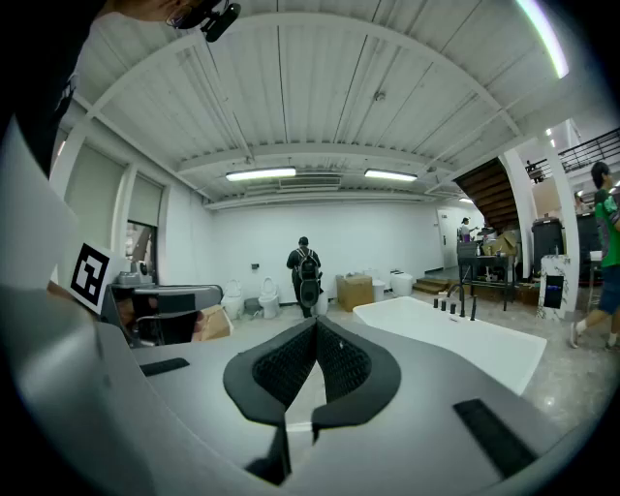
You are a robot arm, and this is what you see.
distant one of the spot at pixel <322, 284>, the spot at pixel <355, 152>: the spot at pixel <322, 284>
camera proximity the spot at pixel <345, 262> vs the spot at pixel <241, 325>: the spot at pixel <241, 325>
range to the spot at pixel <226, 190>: 3.1 metres
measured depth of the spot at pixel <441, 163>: 2.3 metres
